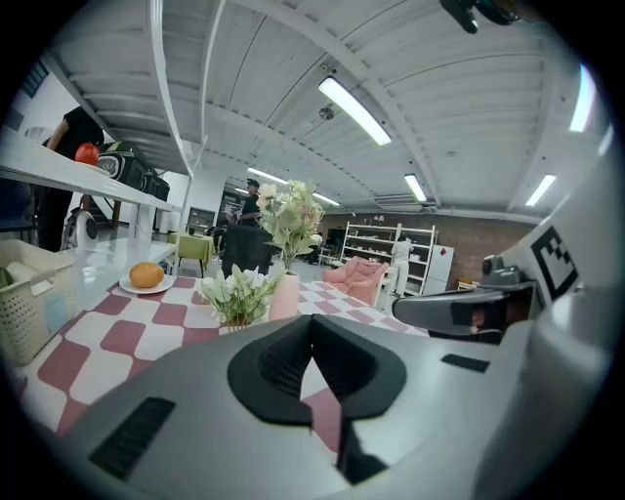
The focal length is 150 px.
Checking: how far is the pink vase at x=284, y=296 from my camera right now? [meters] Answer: 0.277 m.
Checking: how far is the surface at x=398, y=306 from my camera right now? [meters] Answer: 0.131 m.
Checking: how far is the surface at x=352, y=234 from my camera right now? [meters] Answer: 5.136 m.
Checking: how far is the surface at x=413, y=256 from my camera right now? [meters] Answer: 3.596 m.
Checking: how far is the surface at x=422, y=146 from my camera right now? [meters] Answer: 1.848 m.
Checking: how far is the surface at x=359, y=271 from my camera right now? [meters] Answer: 2.109 m.
